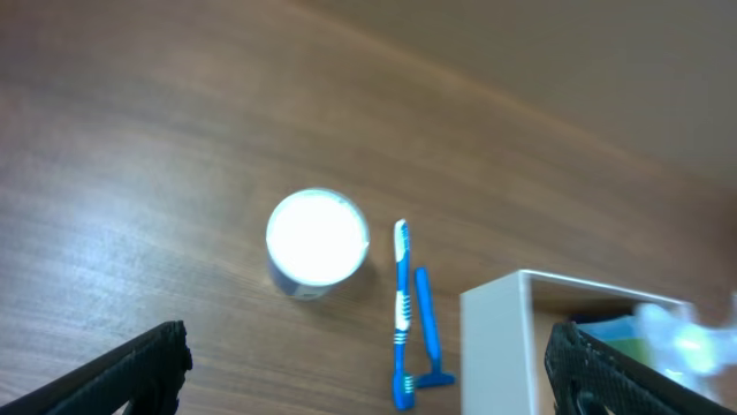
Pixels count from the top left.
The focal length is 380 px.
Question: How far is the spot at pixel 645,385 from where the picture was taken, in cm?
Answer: 6.3

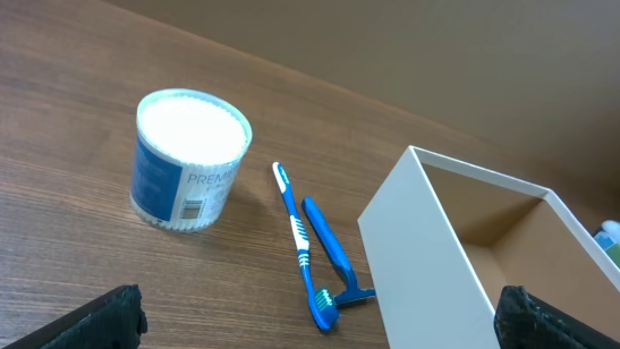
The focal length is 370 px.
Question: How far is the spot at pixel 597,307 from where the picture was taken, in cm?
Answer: 31.0

